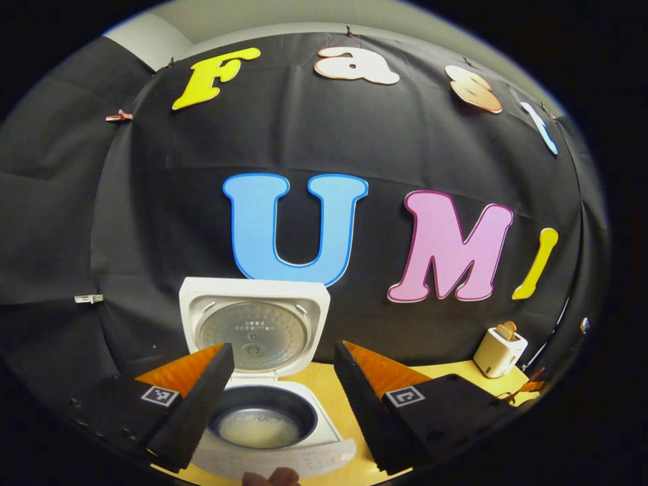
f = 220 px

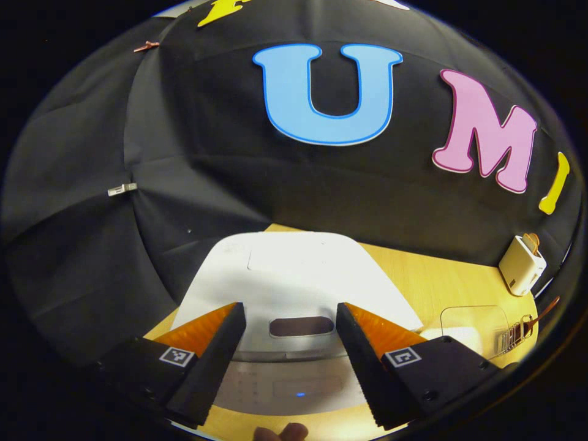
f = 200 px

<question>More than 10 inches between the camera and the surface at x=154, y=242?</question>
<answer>yes</answer>
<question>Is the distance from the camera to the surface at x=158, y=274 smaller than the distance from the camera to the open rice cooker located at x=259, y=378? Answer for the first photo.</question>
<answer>no</answer>
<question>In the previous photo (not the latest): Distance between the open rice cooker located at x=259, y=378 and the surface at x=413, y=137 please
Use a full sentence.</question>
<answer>The segment joining the open rice cooker located at x=259, y=378 and the surface at x=413, y=137 has a length of 28.2 inches.</answer>
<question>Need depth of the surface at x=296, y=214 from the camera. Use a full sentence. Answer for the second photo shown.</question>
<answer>From the lens, the surface at x=296, y=214 is about 24.8 inches away.</answer>
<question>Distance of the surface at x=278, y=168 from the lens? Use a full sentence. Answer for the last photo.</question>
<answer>The distance between the camera and the surface at x=278, y=168 comes out to 20.5 inches.</answer>
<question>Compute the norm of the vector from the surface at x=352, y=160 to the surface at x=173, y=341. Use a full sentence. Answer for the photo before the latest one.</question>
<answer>The distance from the surface at x=352, y=160 to the surface at x=173, y=341 is 34.8 inches.</answer>
